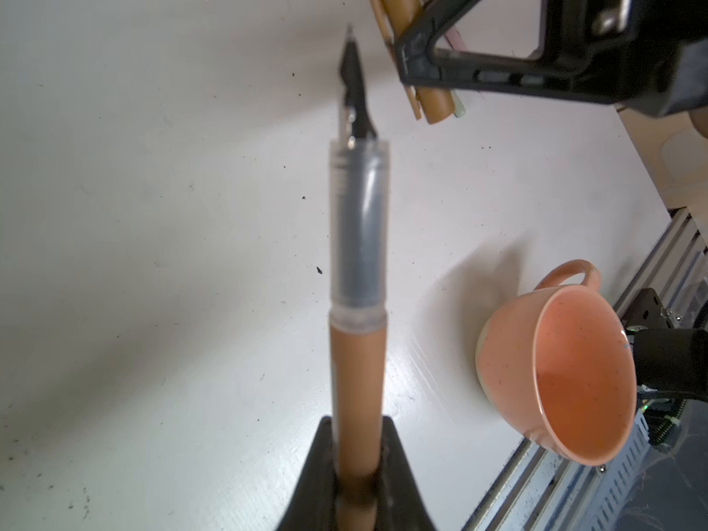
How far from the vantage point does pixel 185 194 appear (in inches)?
8.05

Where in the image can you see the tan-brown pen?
(358, 363)

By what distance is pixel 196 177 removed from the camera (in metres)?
0.209

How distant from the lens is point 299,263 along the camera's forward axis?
0.742 ft

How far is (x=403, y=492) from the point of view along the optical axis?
0.064 metres

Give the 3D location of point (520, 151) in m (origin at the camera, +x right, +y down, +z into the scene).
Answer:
(0.196, -0.125, 0.345)

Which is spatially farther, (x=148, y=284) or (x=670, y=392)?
(x=670, y=392)

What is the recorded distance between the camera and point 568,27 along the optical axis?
0.104 meters

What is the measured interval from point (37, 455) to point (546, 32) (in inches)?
11.98

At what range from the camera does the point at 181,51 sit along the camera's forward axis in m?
0.220

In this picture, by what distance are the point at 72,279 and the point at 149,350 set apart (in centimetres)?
5.8

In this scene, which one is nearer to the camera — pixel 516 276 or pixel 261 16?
pixel 261 16

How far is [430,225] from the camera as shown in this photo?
0.278m

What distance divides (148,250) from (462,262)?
0.835ft

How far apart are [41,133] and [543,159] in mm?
461

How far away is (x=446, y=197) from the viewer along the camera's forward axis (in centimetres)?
29.1

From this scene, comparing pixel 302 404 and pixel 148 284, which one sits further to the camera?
pixel 302 404

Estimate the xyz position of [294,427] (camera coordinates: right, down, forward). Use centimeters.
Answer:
(-4.1, 10.5, 20.5)
